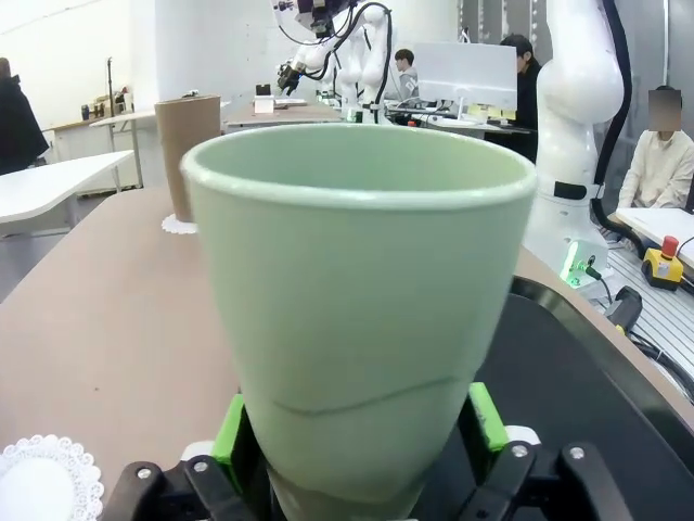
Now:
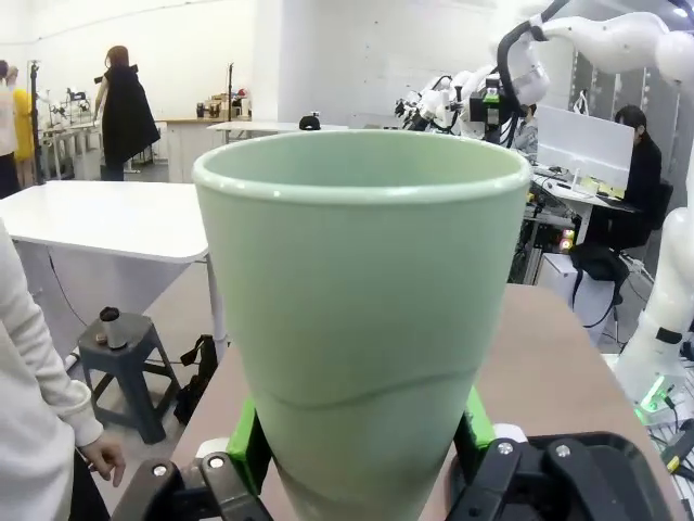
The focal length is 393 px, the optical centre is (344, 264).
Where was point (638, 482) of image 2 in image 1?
[566, 329]
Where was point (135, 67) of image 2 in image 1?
[17, 78]
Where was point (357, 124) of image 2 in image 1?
[243, 103]
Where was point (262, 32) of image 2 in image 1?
[137, 20]
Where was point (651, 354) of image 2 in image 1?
[555, 217]
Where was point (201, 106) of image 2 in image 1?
[85, 109]
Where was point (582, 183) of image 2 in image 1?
[470, 112]
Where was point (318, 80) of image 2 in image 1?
[200, 65]
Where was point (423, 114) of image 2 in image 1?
[294, 66]
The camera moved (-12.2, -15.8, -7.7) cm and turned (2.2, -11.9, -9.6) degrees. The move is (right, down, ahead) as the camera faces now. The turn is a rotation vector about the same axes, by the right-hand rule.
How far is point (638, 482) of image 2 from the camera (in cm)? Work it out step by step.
Match in image 1: (566, 329)
Lens distortion: too large to triangulate
Depth by eye ≈ 31.2 cm
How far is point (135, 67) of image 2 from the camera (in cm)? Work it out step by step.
Match in image 1: (17, 78)
Lens distortion: too large to triangulate
Depth by eye ≈ 291.9 cm
